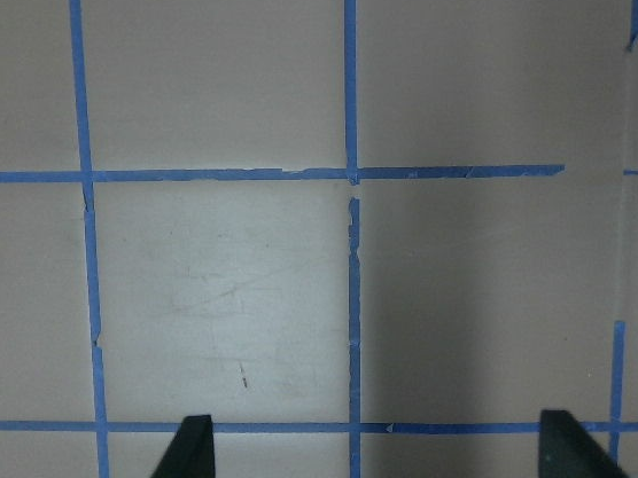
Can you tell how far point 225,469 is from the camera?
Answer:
518mm
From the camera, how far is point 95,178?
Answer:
486mm
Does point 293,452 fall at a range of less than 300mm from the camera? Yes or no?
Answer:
no
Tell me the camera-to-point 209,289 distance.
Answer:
495mm
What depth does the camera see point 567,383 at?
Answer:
489mm
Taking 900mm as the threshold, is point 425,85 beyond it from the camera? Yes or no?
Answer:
no
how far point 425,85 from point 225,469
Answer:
405mm
